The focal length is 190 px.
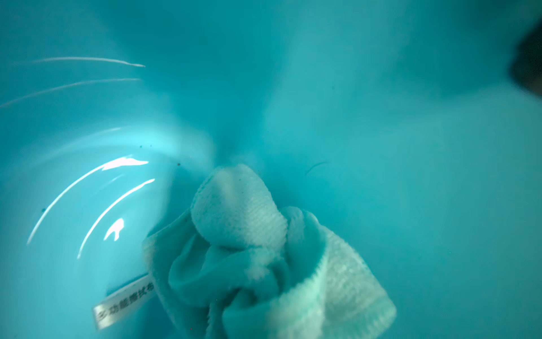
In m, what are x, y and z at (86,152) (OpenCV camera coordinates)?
(-0.084, -0.006, 0.086)

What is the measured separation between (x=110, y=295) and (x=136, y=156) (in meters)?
0.07

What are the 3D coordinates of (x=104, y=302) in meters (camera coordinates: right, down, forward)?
(-0.083, 0.063, 0.094)

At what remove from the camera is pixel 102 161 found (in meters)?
0.09

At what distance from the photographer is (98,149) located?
3.50 inches

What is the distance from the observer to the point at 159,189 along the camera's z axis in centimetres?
10.4

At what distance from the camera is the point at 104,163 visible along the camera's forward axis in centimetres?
9.2

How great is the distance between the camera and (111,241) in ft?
0.32

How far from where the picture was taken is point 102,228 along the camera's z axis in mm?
96

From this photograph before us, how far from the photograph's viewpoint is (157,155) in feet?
0.33

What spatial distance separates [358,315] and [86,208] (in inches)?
4.83

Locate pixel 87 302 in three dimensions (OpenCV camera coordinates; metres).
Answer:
(-0.088, 0.061, 0.091)

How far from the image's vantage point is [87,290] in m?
0.09

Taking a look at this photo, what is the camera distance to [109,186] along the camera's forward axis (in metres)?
0.10
